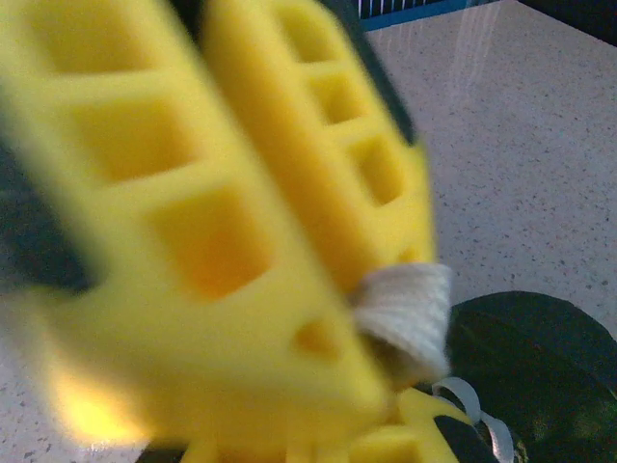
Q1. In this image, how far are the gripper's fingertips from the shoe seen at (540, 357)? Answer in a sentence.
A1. Distance from the claw tips to the shoe seen at (540, 357) is estimated at 14.3 cm.

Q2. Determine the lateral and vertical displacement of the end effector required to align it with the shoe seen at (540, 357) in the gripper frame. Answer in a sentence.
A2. To center the shoe seen at (540, 357) on the tool axis, the gripper moves 11.0 cm to the right and 6.1 cm down.

